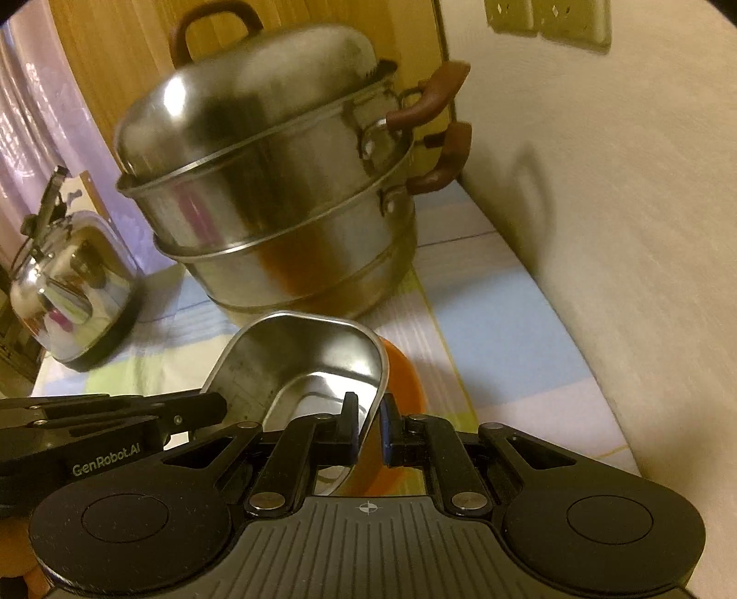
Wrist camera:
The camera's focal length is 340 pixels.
<question>Can you see whether the spot at pixel 533,268 or the spot at pixel 574,298 is farther from the camera? Return JSON.</question>
<answer>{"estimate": "spot at pixel 533,268"}</answer>
<question>Which is at a greater distance from the camera, the spot at pixel 336,131 or the spot at pixel 530,453? Return JSON.</question>
<answer>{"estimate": "spot at pixel 336,131"}</answer>
<question>Report the depth value at the spot at pixel 623,398. (Unit: mm) Return JSON.</question>
<answer>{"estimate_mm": 224}</answer>
<question>Looking at this photo, what's the depth of the spot at pixel 260,394 in mm? Return JSON.</question>
<answer>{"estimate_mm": 197}</answer>
<question>Find the distance between the spot at pixel 369,71 and the camera. (Unit: mm) Return JSON.</question>
<answer>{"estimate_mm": 211}</answer>
